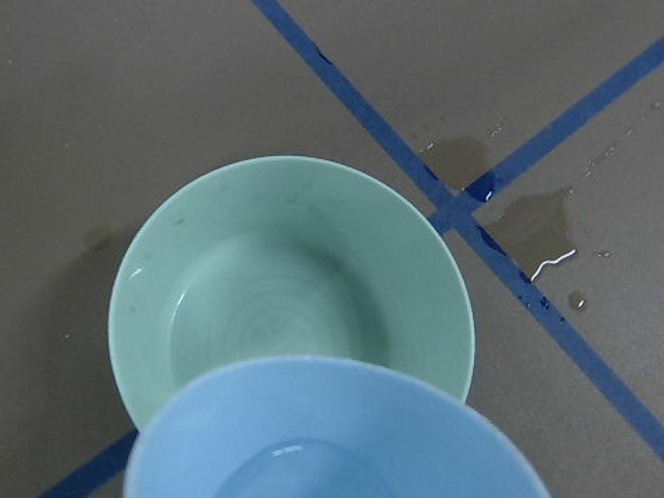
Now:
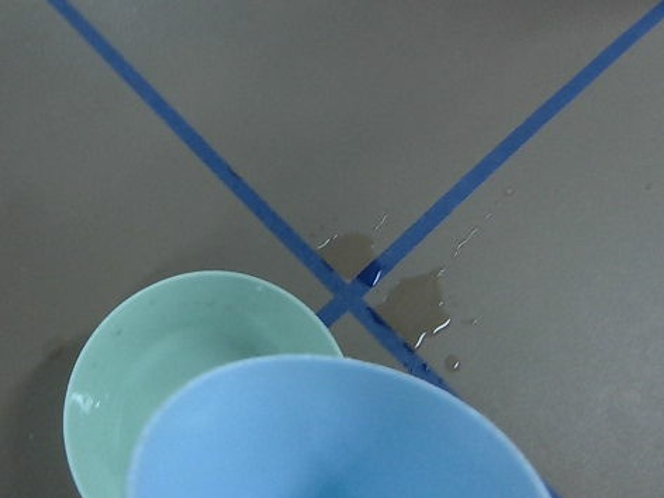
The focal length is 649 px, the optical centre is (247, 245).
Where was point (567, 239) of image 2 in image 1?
out of view
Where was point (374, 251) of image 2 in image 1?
[489, 161]
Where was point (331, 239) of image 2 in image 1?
[436, 143]
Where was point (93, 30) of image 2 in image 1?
out of view
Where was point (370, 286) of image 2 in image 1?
[482, 201]
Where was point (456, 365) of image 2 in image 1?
[581, 303]
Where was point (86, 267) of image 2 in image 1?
[144, 150]
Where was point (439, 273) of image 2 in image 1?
[566, 194]
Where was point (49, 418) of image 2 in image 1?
[91, 317]
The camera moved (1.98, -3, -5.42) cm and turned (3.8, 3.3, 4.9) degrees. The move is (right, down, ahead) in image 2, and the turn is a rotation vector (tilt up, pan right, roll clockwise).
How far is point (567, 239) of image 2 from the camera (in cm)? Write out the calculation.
In image 1: out of view, so can't triangulate
Depth ~ 36.6 cm
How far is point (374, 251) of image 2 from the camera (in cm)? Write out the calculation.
In image 1: (489, 161)
Lens distortion: small
Without the rotation = (489, 161) rotated by (-3.8, -3.3, -4.9) degrees = (440, 187)
Disparity in x = 440 - 374 = 66 px
Pixels from centre = 440 - 247 = 193 px
Depth = (focal length * move right - pixels from centre * move ahead) / disparity = (649 * 1.98 - 193 * (-5.42)) / 66 = (1285.02 - (-1046.06)) / 66 = 2331.08 / 66 = 35.3 cm
